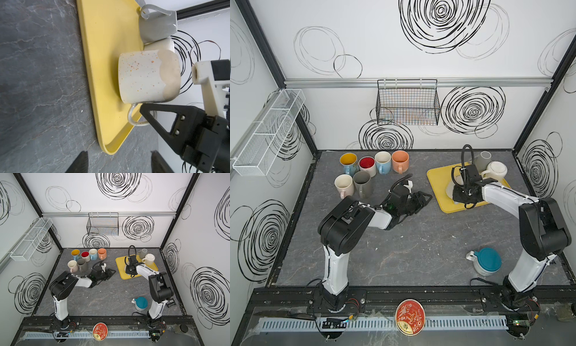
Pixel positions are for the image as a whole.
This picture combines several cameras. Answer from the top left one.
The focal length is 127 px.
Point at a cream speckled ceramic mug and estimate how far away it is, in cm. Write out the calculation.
Pixel: (148, 77)
Edges: (119, 93), (180, 73)
Size in pixels = √((180 - 119)² + (93 - 73)²) = 64 px
Real size ≈ 9.9 cm
Depth = focal length · real size / size in pixels = 127 · 9.9 / 64 = 19.6 cm
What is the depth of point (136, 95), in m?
0.210
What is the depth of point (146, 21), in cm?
36.8
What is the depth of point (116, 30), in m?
0.249
